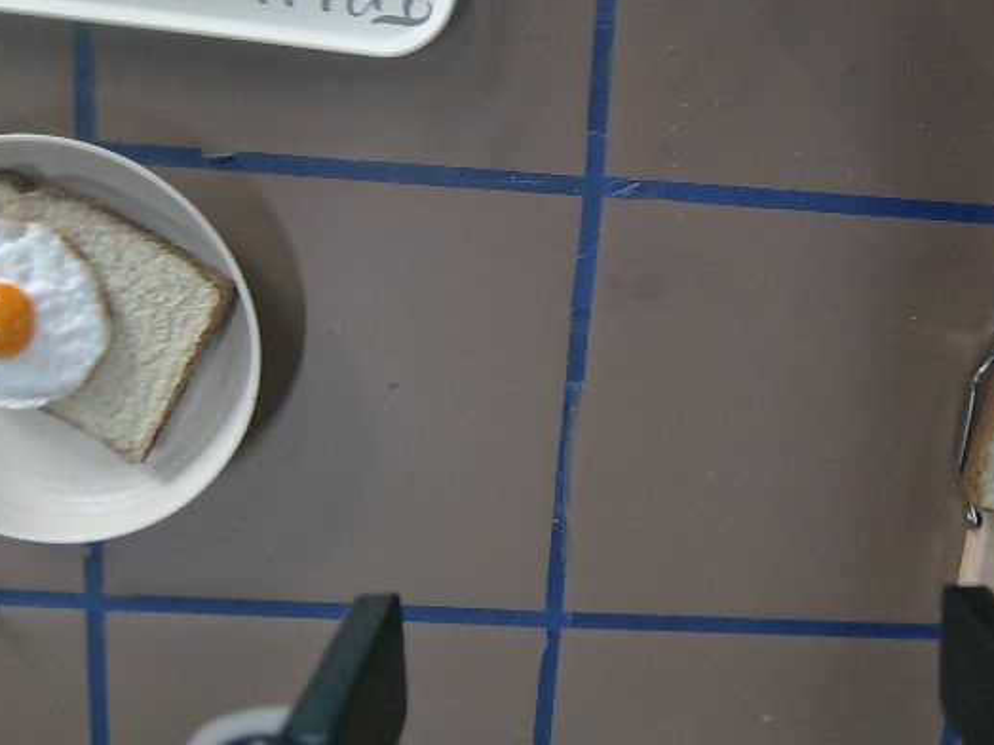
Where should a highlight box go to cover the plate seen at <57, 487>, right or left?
Left
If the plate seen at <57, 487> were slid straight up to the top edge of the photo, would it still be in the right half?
No
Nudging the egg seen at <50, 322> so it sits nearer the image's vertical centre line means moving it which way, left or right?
Right
